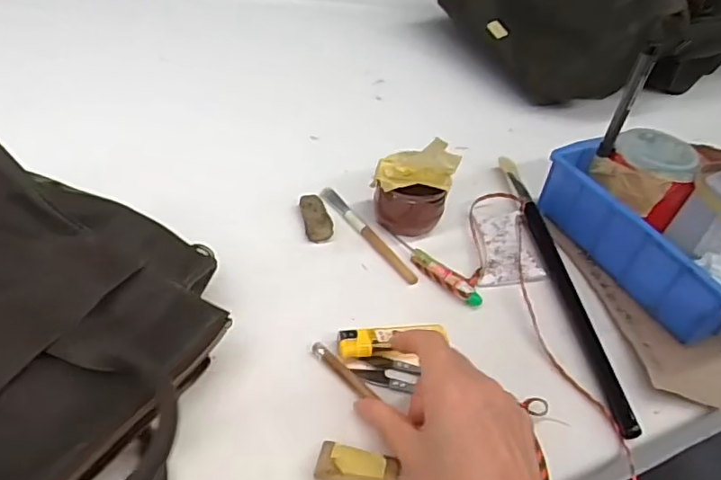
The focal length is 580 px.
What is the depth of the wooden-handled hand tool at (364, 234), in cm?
49.7
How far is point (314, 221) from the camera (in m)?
0.496
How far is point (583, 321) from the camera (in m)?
0.453
